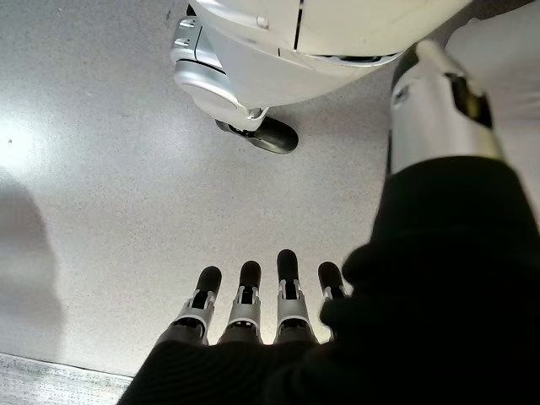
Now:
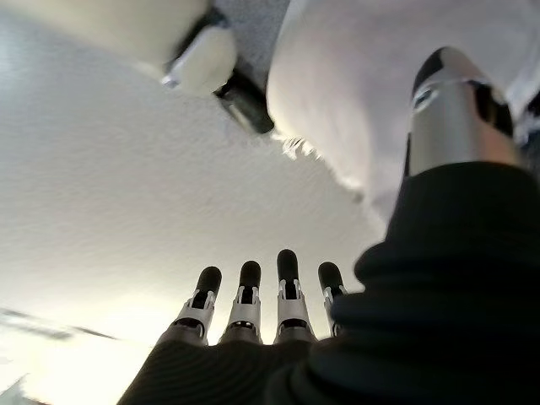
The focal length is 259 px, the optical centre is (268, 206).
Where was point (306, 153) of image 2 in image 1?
hidden
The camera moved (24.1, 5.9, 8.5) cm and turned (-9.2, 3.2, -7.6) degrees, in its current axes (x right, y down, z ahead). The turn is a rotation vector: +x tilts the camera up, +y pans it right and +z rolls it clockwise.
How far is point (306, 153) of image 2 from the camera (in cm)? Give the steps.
Same point in image 1: hidden, so can't triangulate
Depth by eye ≈ 48.8 cm
